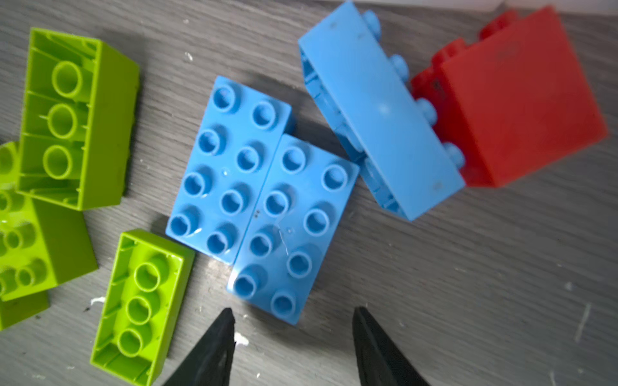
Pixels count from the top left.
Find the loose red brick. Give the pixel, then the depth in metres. (x=515, y=100), 0.06 metres
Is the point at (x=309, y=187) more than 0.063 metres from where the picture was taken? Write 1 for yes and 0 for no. 1
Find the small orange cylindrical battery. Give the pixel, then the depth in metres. I can't find the small orange cylindrical battery in this picture.
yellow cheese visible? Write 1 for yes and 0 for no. 0
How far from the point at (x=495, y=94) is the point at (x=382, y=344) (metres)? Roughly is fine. 0.08 metres.
